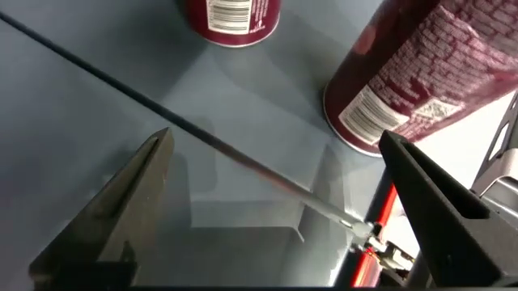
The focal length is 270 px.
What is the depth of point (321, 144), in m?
0.162
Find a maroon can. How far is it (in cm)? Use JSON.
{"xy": [235, 23], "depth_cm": 16.3}
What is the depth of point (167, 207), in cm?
14.1
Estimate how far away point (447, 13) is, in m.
0.085
